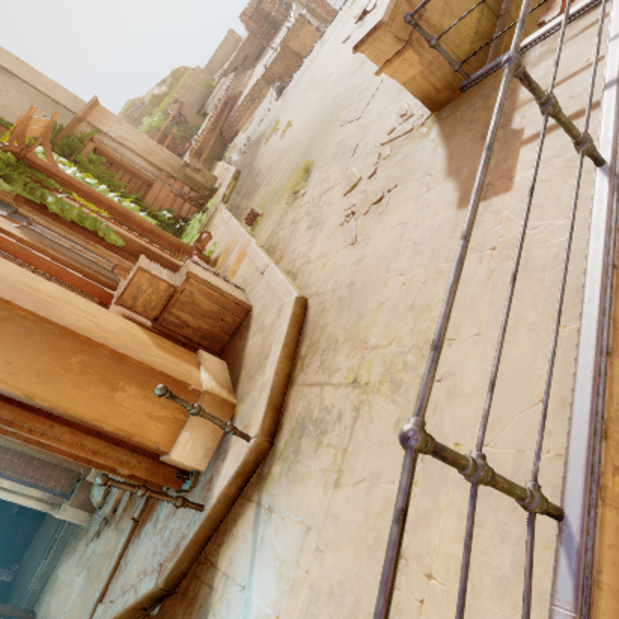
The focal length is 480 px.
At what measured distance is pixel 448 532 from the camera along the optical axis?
266cm

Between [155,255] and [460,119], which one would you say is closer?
[460,119]

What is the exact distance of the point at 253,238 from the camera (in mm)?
8799

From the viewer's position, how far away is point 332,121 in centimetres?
875

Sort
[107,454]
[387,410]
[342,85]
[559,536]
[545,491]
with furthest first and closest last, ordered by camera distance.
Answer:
[342,85], [107,454], [387,410], [545,491], [559,536]

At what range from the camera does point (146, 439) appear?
16.6ft

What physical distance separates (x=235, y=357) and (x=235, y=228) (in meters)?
4.47

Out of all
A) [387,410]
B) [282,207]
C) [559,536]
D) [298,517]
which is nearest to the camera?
[559,536]

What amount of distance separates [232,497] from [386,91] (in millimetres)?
5900

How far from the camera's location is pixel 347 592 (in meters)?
3.07

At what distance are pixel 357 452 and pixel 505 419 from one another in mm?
1246

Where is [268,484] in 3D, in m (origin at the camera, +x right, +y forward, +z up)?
(-0.34, 4.40, -1.48)

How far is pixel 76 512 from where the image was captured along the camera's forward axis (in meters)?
7.79

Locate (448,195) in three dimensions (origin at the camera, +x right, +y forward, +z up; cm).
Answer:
(126, 419, 104)

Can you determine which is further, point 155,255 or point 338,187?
point 155,255

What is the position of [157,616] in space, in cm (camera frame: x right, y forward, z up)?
(-140, 494, -282)

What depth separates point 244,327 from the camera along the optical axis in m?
6.46

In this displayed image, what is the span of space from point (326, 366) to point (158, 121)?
22.3 metres

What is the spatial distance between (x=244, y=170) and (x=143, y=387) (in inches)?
400

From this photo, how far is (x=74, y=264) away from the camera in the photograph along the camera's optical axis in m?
7.33

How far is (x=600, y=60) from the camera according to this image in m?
3.32

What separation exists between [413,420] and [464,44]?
204 inches

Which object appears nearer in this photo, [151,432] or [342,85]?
[151,432]
